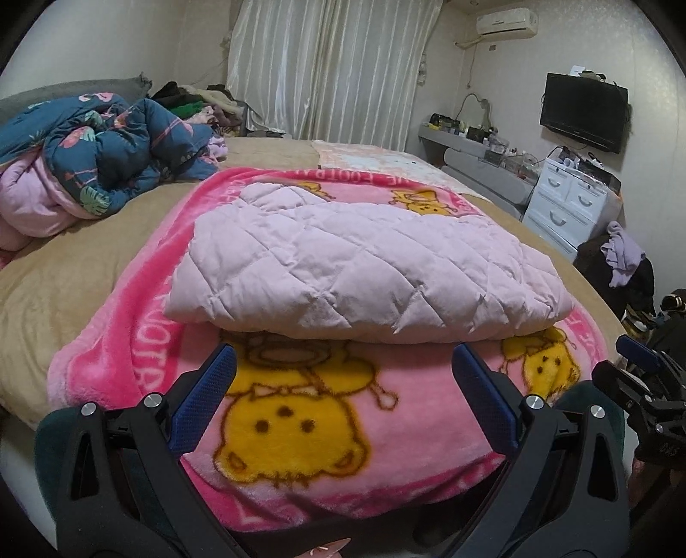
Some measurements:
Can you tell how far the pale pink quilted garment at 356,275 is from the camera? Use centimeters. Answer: about 27.0 cm
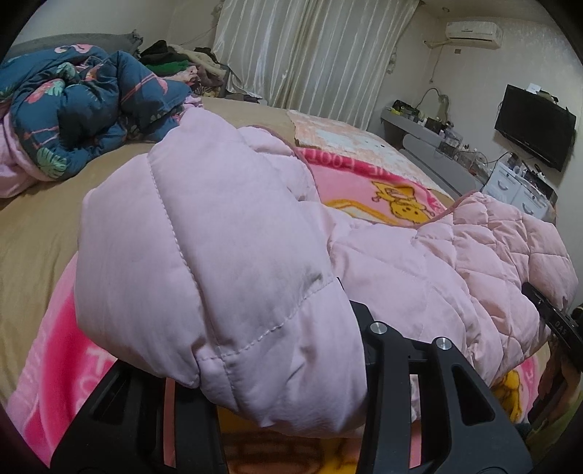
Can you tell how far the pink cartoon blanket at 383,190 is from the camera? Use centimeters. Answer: about 64.5 cm
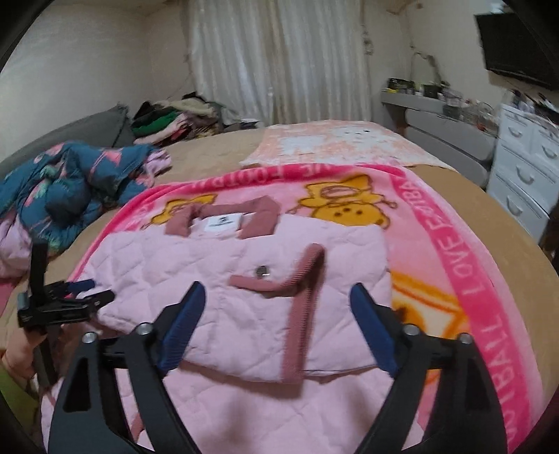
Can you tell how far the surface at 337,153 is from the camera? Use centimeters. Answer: about 73.8 cm
